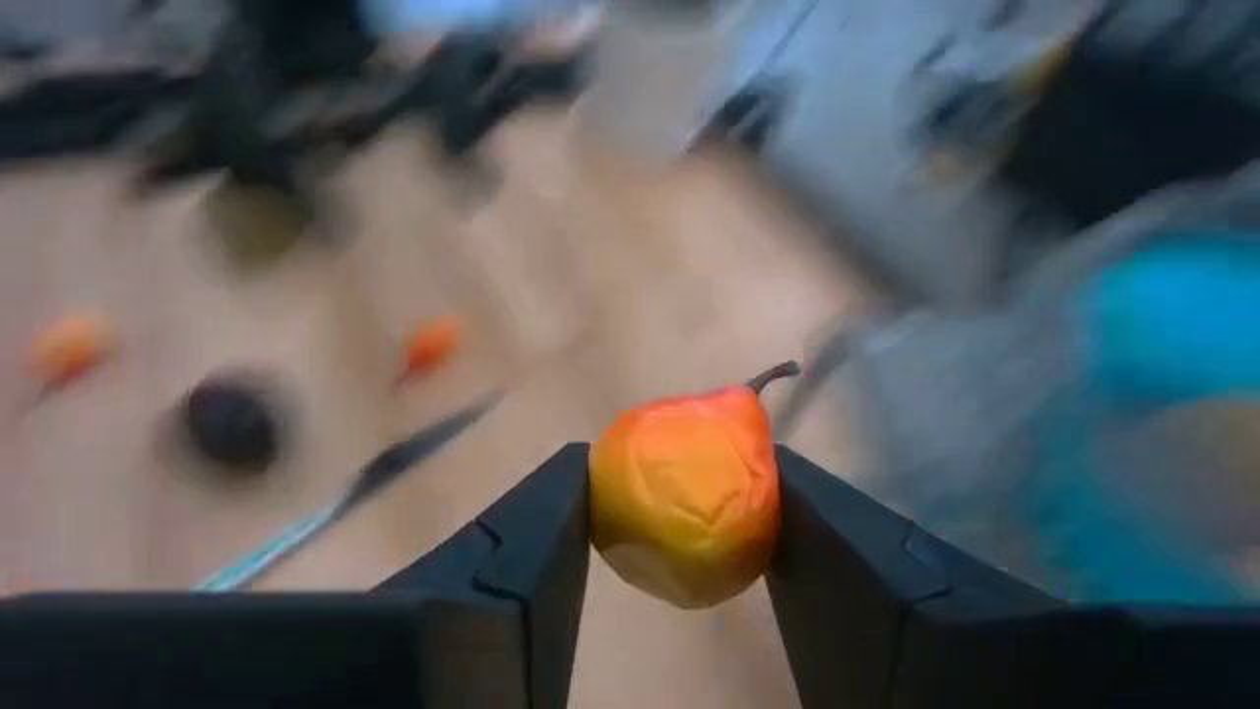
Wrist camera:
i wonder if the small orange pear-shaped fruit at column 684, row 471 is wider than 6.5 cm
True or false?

False

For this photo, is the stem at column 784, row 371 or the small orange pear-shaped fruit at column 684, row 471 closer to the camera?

The small orange pear-shaped fruit

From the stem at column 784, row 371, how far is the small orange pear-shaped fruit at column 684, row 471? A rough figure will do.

~39 cm

